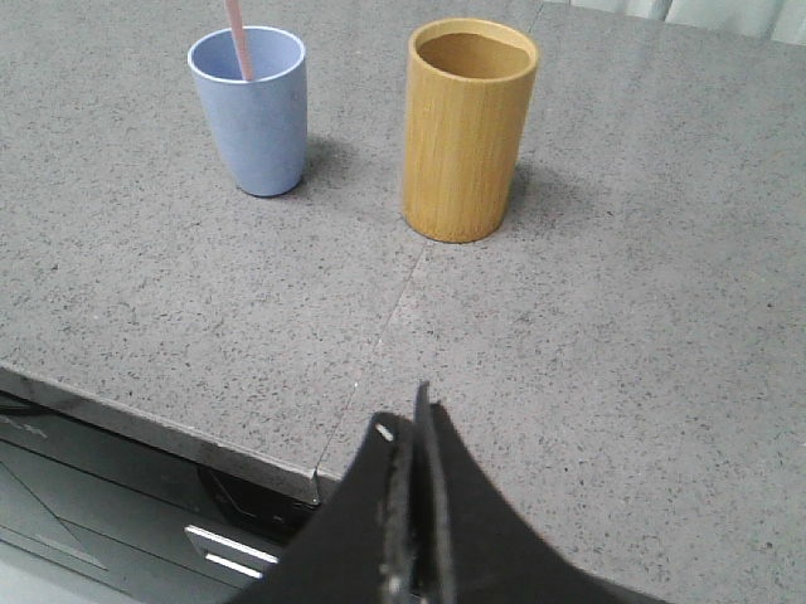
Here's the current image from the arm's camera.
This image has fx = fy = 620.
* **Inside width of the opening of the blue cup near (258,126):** 7.3 cm
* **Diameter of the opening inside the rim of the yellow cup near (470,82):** 7.7 cm
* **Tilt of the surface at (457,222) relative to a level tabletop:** 90 degrees
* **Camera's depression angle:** 49 degrees
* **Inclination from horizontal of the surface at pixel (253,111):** 84 degrees
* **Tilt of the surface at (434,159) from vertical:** 1 degree
